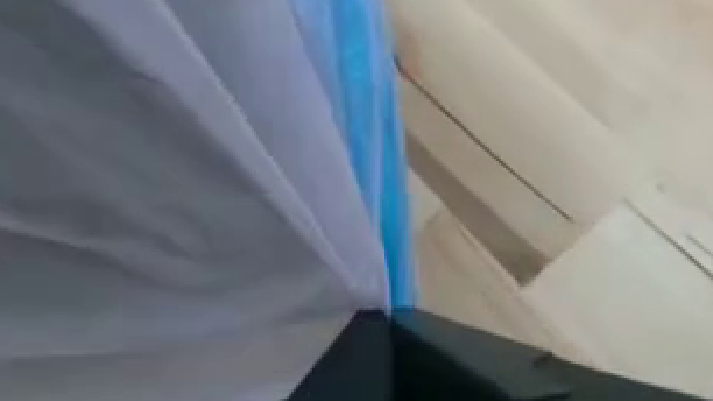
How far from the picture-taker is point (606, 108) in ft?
0.66

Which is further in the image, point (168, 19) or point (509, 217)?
point (509, 217)

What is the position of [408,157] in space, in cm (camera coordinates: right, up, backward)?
(1.5, 1.2, -22.1)

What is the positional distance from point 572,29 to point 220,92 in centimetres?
10.1

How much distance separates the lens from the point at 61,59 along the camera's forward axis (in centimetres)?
16.7

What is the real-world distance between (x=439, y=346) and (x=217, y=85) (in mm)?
101

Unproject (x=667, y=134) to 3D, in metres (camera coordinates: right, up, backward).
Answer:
(0.079, 0.017, -0.196)

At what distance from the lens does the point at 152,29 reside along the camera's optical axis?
16.6 centimetres

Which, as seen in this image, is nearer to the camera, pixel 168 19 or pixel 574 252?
pixel 168 19

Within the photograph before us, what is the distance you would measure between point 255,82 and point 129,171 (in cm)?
3.6

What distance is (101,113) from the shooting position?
17.0 cm

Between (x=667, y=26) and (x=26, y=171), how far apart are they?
165 millimetres

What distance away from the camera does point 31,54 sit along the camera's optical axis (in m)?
0.17

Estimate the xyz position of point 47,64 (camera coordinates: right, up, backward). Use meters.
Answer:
(-0.070, 0.031, -0.167)

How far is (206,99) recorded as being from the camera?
16.9 centimetres

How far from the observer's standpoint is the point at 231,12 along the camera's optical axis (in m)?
0.17

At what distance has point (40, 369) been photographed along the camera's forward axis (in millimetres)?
180

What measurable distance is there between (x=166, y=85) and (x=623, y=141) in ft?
0.38

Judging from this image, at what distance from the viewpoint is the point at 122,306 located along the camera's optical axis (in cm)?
18.2

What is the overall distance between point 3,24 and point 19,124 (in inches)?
0.89
